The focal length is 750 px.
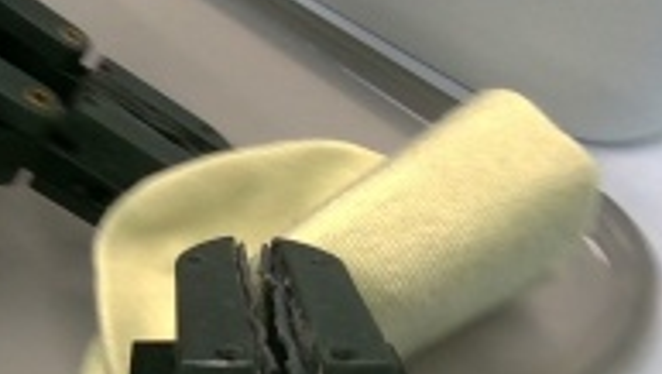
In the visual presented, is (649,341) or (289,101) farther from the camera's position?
(289,101)

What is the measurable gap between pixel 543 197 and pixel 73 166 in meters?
0.088

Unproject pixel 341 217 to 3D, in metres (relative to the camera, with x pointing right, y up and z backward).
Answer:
(0.001, -0.004, -0.100)

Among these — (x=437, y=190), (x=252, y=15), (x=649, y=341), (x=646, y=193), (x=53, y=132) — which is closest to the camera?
(x=437, y=190)

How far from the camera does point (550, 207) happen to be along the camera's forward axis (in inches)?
4.24

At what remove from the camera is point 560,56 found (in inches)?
7.62

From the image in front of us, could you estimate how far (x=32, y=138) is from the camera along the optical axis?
136 millimetres

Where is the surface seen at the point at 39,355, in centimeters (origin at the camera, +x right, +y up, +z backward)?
(-6.8, -3.9, -16.3)

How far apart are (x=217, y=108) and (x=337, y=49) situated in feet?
0.137

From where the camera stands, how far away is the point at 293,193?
0.139 m

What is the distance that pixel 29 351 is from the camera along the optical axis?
0.164 metres

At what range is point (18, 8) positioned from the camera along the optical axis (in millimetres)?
152

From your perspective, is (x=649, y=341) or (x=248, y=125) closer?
(x=649, y=341)

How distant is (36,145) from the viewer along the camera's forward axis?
0.138 meters

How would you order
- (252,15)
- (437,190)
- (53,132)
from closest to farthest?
(437,190)
(53,132)
(252,15)

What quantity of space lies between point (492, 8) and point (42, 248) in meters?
0.128

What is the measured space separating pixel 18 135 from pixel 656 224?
0.146m

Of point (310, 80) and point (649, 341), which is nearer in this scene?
point (649, 341)

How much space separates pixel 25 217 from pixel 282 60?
92 millimetres

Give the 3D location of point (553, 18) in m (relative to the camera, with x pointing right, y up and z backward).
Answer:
(0.049, 0.038, -0.187)

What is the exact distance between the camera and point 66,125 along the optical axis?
0.467 ft

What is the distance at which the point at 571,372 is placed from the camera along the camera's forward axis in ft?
0.532

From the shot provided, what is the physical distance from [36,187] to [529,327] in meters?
0.110
